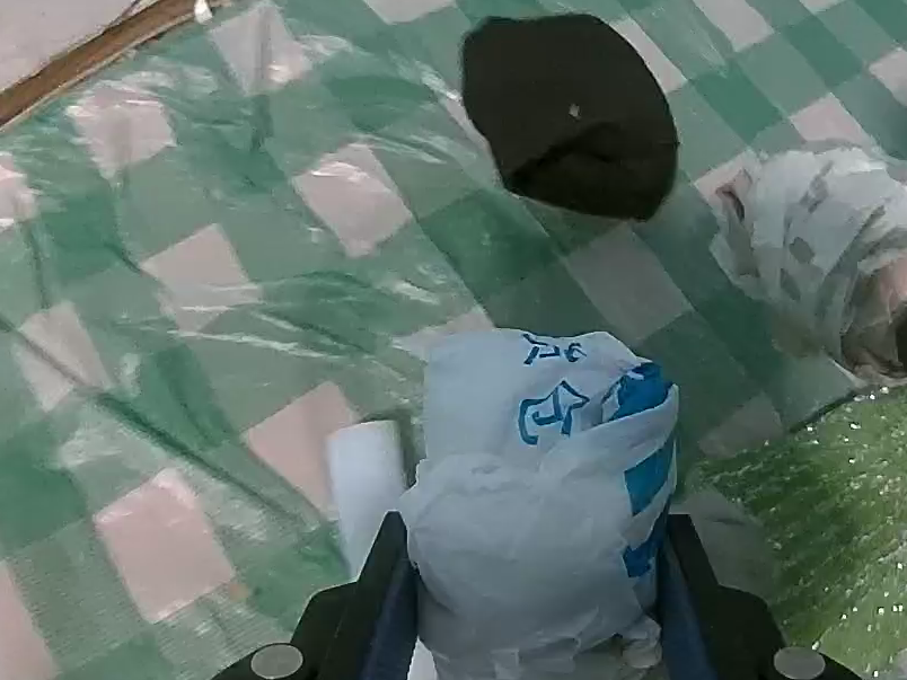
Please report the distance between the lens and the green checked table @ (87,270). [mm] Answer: 185 millimeters
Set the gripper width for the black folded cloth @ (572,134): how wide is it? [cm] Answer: 6.1 centimeters
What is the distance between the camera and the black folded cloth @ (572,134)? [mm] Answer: 180 millimeters
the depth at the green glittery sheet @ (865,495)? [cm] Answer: 18.9 centimeters
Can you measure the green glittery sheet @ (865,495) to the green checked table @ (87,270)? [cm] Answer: 25.0 centimeters
